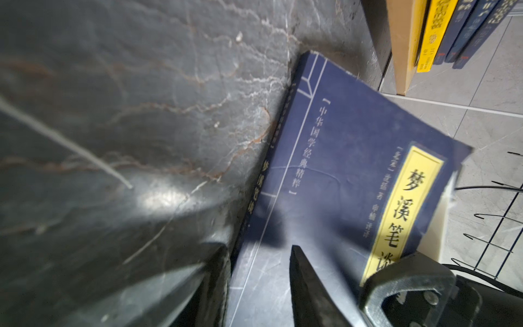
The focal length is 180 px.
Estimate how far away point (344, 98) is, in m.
0.092
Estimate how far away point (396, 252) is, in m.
0.135
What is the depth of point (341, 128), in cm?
9.5
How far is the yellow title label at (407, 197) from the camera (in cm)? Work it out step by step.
Actual size ≈ 8.7 cm
Edges: (372, 273), (428, 153)
Size in pixels = √((428 - 372)² + (273 - 153)²) = 132 px
Distance = focal length × actual size / size in pixels = 180 × 8.7 / 132 = 11.9 cm
